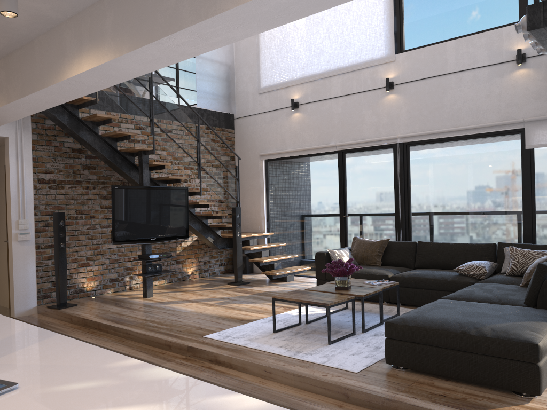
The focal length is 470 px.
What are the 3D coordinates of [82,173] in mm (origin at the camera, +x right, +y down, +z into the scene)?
(-2667, -546, 6614)

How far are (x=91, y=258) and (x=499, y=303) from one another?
5.25 m

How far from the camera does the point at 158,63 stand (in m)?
3.34

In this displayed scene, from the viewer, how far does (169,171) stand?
304 inches

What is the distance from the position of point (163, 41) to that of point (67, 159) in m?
4.14

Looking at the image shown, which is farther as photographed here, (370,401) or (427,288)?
(427,288)

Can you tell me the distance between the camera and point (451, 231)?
20.8 ft

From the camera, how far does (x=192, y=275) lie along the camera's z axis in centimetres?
805

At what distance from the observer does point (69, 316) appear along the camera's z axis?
556cm

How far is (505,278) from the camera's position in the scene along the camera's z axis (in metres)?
4.85

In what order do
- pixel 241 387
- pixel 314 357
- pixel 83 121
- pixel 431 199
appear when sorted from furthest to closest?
1. pixel 431 199
2. pixel 83 121
3. pixel 314 357
4. pixel 241 387

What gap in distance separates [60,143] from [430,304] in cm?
515

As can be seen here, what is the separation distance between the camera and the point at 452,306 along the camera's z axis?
12.0 ft

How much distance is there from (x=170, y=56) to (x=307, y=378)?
7.85ft

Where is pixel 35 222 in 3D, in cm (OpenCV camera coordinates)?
(-308, 14, 612)

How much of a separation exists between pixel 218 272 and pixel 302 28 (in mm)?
4423

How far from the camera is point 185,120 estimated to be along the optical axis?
22.2 ft

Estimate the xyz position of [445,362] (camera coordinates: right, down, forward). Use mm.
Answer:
(1130, 988, 3107)

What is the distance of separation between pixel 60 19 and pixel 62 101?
0.93 metres

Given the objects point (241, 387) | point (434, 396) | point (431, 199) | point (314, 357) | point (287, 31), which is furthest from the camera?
point (287, 31)

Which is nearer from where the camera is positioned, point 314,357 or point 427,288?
point 314,357

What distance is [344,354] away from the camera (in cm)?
373
